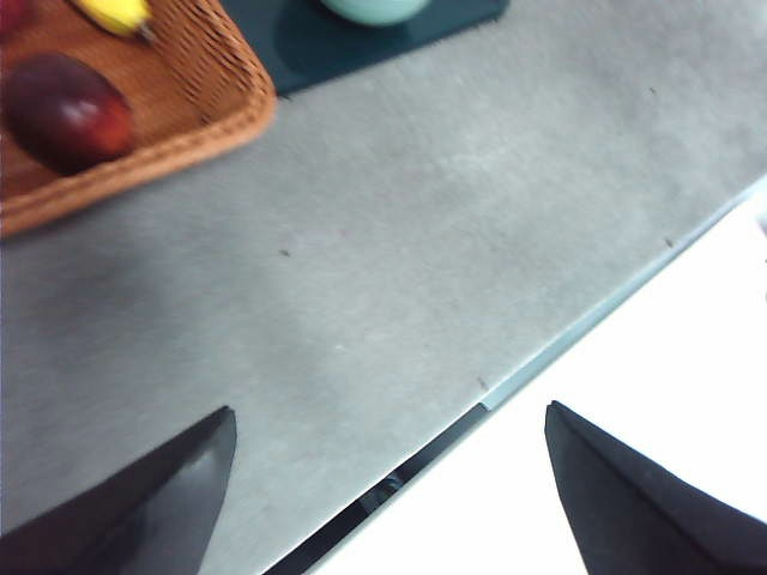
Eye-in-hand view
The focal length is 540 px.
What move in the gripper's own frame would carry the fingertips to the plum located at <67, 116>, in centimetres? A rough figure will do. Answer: 17 left, 6 up and 19 forward
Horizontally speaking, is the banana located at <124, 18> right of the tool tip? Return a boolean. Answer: false
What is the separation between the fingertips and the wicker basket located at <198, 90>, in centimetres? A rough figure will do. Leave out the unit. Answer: 30
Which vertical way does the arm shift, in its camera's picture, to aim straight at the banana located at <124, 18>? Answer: up
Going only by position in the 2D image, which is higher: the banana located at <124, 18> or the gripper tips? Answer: the banana located at <124, 18>
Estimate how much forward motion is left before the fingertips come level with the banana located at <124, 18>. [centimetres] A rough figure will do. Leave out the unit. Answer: 26
